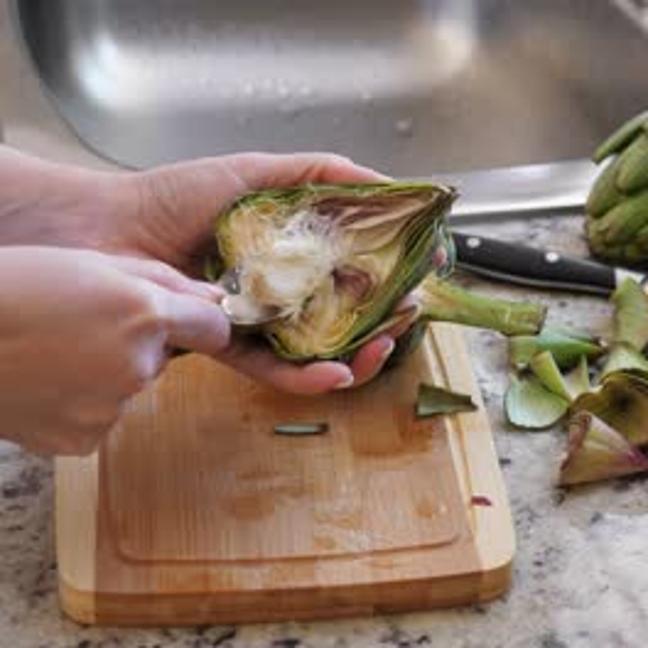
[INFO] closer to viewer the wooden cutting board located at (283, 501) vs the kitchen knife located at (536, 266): the wooden cutting board
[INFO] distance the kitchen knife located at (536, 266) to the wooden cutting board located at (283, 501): 27.4 centimetres
